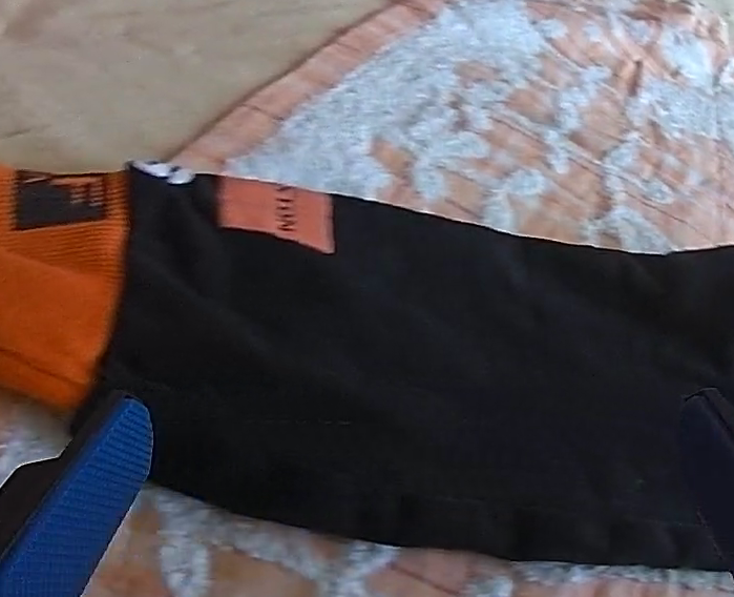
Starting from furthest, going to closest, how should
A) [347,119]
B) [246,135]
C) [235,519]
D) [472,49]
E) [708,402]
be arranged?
[472,49] → [347,119] → [246,135] → [235,519] → [708,402]

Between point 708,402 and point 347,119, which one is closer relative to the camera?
point 708,402

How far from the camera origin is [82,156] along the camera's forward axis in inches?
8.96

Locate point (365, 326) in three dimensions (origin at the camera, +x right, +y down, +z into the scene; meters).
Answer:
(0.000, 0.009, 0.211)

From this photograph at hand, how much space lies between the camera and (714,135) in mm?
411

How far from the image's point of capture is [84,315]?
6.66 inches

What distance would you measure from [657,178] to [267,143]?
218mm

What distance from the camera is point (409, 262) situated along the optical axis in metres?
0.24

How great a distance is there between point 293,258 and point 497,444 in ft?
0.29

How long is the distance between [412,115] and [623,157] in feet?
0.41

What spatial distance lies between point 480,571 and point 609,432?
2.76 inches

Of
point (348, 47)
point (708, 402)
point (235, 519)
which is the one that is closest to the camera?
point (708, 402)

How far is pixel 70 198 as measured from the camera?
19.0cm

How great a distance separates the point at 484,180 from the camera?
28.4cm

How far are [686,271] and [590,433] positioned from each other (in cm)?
9.6

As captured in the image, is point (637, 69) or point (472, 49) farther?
point (637, 69)

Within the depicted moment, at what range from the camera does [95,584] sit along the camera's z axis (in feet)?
0.49

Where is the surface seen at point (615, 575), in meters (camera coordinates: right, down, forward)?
(0.078, 0.092, 0.186)

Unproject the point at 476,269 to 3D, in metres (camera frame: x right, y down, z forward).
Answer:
(0.041, -0.011, 0.243)

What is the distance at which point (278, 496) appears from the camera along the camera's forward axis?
0.17m

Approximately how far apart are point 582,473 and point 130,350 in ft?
0.47

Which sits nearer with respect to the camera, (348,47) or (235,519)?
(235,519)

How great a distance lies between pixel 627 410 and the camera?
22.0cm
